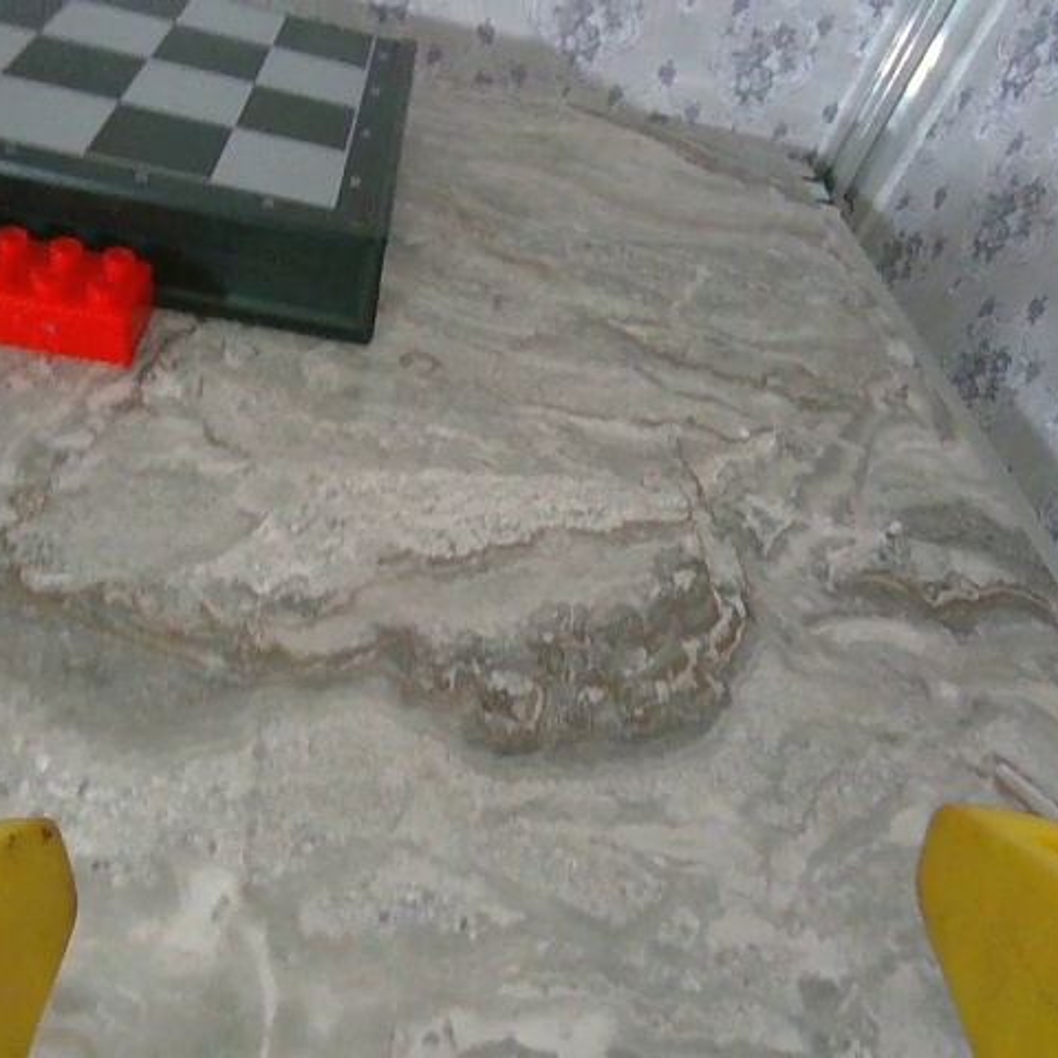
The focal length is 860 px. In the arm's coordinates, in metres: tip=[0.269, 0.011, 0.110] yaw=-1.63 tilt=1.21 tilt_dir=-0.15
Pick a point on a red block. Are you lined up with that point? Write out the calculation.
Red block: at (27, 287)
Going straight down, the gripper lands: below the image
Error right in the image ≈ -0.126 m
Error up in the image ≈ 0.192 m
Image right, in the arm's axes = (cos(yaw), sin(yaw)) = (cos(-1.63), sin(-1.63)) = (-0.059, -0.998)
Image up, in the arm's axes = (-sin(yaw), cos(yaw)) = (0.998, -0.059)
Move = error right · image right + error up · image up = -0.126 · (-0.059, -0.998) + 0.192 · (0.998, -0.059) = (0.199, 0.114) m
New position = tip + move = (0.269, 0.011) + (0.199, 0.114) = (0.468, 0.125) m
Length of the move = √(0.199² + 0.114²) = 0.229 m
Lined up (within 0.02 m)? 0.229 ≥ 0.02, so no
